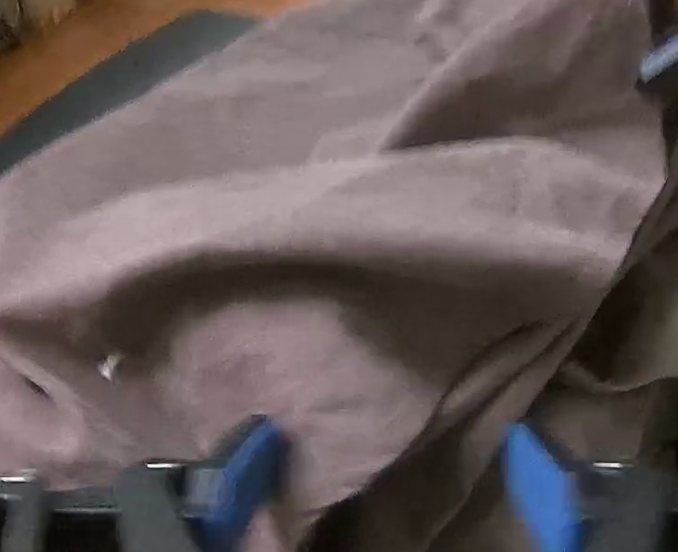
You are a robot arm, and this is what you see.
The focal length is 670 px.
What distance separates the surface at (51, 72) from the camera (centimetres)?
48.7
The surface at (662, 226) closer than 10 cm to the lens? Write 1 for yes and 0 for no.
0
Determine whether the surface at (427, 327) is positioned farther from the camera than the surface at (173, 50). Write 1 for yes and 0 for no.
0
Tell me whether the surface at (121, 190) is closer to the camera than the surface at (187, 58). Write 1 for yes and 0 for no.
1
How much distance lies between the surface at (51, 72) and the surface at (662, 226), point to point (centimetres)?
45.7
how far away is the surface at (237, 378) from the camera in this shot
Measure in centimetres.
16.4
